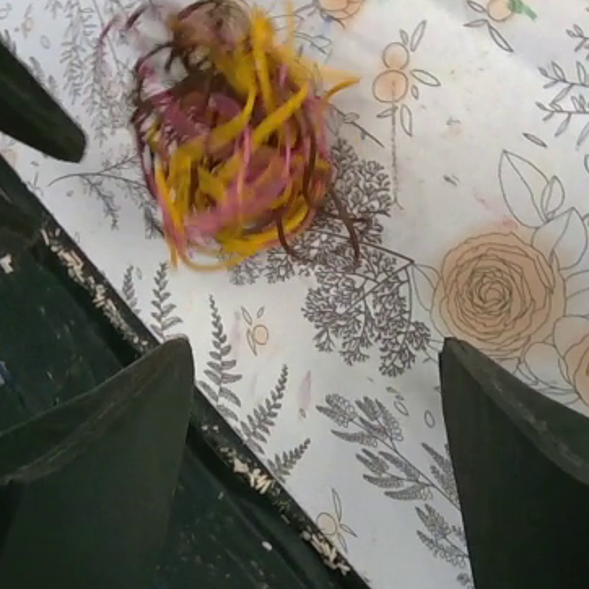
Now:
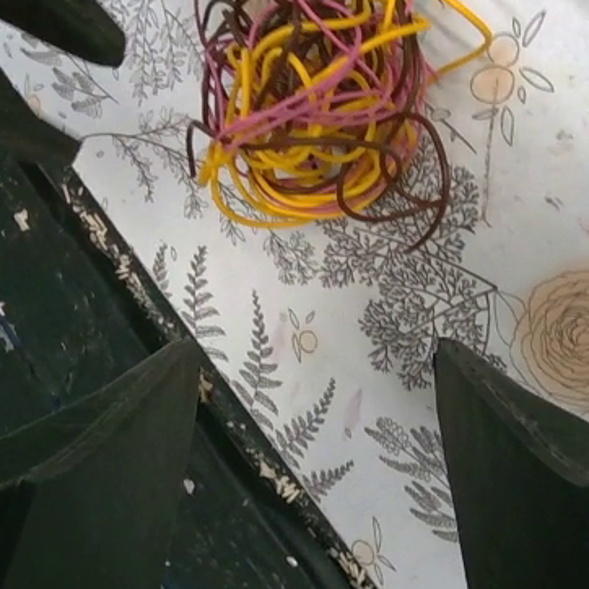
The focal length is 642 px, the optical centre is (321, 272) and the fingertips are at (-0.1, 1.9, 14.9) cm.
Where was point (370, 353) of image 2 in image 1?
[314, 337]
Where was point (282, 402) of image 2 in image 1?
[243, 394]
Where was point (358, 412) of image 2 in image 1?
[309, 392]
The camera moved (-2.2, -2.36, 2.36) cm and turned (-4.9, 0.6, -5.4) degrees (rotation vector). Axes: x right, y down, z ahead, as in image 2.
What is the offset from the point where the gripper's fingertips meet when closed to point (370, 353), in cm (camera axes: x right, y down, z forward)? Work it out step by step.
Same point in image 1: (314, 337)
Lens distortion: small
Corrected for the turn = (314, 337) rotated by (4.9, -0.6, 5.4) degrees = (304, 281)
Disparity in y = 281 - 353 = -72 px
Pixels from centre = 281 - 272 = 9 px
Depth = (focal length * move down - pixels from centre * move ahead) / disparity = (642 * (-2.36) - 9 * 2.36) / (-72) = (-1515.12 - 21.24) / (-72) = -1536.36 / (-72) = 21.3 cm
Right of the camera = (x - centre x) * depth / focal length = (370 - 321) * 21.3 / 642 = 1.6 cm
Down from the camera = (y - centre y) * depth / focal length = (353 - 272) * 21.3 / 642 = 2.7 cm
Offset = (right, down, depth) - fingertips = (1.6, 2.7, 21.3) - (-0.1, 1.9, 14.9) = (1.7, 0.8, 6.4) cm
If I closed now, would that point be between the fingertips? no
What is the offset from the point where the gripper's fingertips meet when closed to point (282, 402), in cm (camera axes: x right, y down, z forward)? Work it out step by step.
Same point in image 1: (243, 394)
Lens distortion: small
Corrected for the turn = (243, 394) rotated by (4.9, -0.6, 5.4) degrees = (229, 330)
Disparity in y = 330 - 402 = -72 px
Pixels from centre = 330 - 272 = 58 px
Depth = (focal length * move down - pixels from centre * move ahead) / disparity = (642 * (-2.36) - 58 * 2.36) / (-72) = (-1515.12 - 136.88) / (-72) = -1652 / (-72) = 22.9 cm
Right of the camera = (x - centre x) * depth / focal length = (282 - 321) * 22.9 / 642 = -1.4 cm
Down from the camera = (y - centre y) * depth / focal length = (402 - 272) * 22.9 / 642 = 4.6 cm
Offset = (right, down, depth) - fingertips = (-1.4, 4.6, 22.9) - (-0.1, 1.9, 14.9) = (-1.3, 2.7, 8.0) cm
If I closed now, would that point be between the fingertips? no
